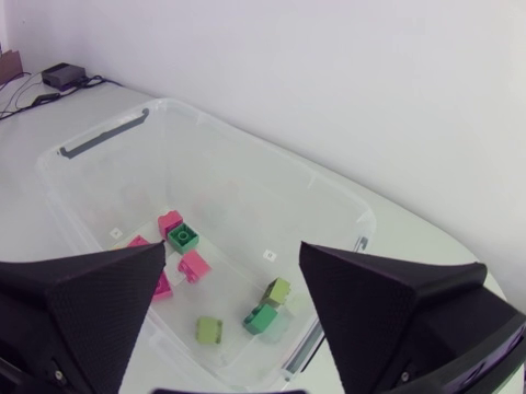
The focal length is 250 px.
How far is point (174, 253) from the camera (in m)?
0.336
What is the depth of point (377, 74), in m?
0.363
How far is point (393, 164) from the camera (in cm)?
44.2
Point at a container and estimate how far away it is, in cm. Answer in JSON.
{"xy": [161, 160], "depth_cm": 33.5}
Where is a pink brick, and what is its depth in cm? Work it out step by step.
Location: (193, 266)
Edges: (183, 255), (201, 276)
Size in the image = √((201 − 183)² + (276 − 255)²) = 28 px
True size ≈ 3.5 cm
Distance from the camera = focal length × true size / size in the image = 250 × 3.5 / 28 = 31.2 cm
